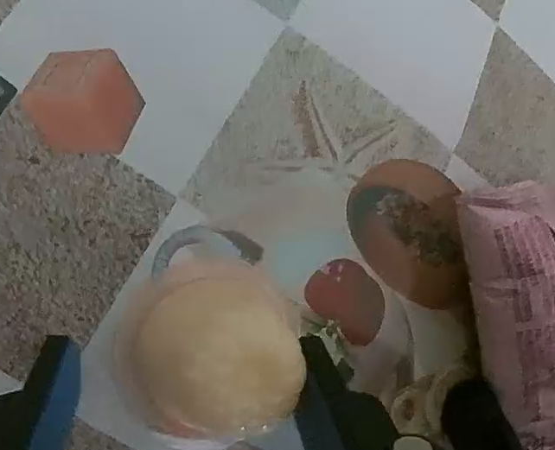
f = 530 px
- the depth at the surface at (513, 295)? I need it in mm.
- Around 139 mm.
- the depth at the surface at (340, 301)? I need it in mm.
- Around 148 mm.
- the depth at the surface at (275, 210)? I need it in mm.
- Around 144 mm.
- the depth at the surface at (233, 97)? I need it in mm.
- Around 143 mm.
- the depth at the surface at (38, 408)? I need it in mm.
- Around 83 mm.
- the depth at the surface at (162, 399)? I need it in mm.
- Around 108 mm.
